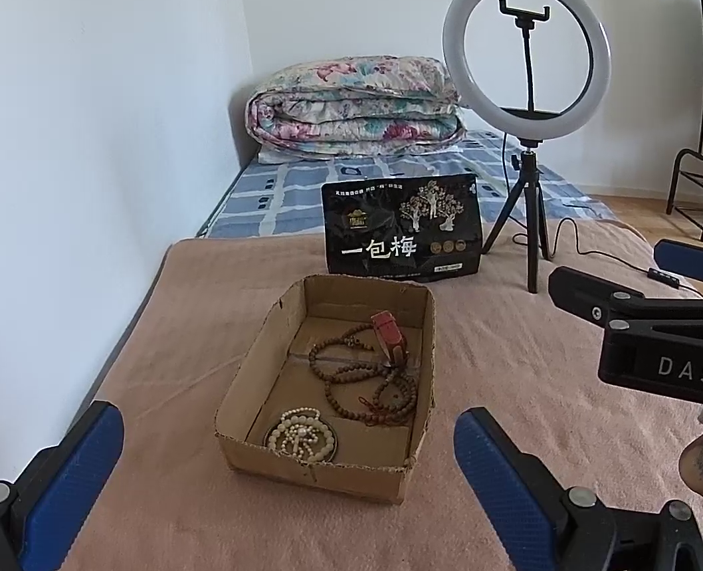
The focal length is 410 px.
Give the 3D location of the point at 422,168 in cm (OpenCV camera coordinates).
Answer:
(21.7, -34.4, 117.4)

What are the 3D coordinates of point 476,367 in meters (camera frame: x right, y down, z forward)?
(0.145, 0.093, 0.451)

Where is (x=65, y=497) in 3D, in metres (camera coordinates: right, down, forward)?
(-0.062, 0.048, 0.066)

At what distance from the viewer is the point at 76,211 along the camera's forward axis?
1.375 feet

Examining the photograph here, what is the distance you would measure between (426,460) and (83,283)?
0.444 metres

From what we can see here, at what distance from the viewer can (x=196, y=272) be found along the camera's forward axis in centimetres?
64.6

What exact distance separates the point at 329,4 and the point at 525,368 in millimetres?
1597

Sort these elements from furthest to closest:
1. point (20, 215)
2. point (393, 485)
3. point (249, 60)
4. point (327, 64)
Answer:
point (249, 60) > point (327, 64) > point (20, 215) > point (393, 485)

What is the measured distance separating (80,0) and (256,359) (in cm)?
54.1

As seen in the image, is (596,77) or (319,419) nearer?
(319,419)

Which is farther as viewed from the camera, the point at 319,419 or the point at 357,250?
the point at 357,250

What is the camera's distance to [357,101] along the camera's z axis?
3.962ft

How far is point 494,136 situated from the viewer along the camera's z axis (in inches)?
62.55

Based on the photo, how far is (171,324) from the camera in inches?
20.89

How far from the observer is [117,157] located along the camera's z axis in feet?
1.688

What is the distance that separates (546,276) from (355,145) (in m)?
0.835

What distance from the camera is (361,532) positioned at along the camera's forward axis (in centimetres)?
29.2

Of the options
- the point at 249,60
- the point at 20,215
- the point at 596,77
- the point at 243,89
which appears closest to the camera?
the point at 20,215

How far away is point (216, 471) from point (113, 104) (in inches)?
20.81

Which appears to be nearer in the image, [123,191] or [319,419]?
[319,419]

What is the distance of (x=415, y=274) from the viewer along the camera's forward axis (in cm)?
60.6

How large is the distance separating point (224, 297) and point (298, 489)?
34.0cm

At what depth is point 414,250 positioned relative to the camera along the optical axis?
59.7 cm
